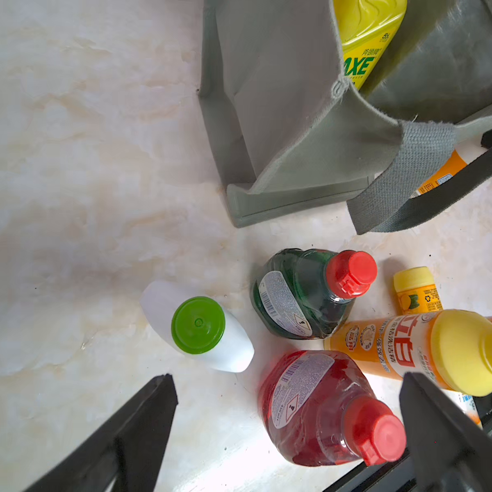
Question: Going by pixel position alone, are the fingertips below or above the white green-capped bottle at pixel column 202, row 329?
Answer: below

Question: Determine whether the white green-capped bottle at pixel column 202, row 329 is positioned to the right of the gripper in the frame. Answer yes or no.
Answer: no

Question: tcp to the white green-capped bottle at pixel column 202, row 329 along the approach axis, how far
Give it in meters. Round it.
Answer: 0.04 m

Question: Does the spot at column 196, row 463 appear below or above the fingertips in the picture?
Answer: below

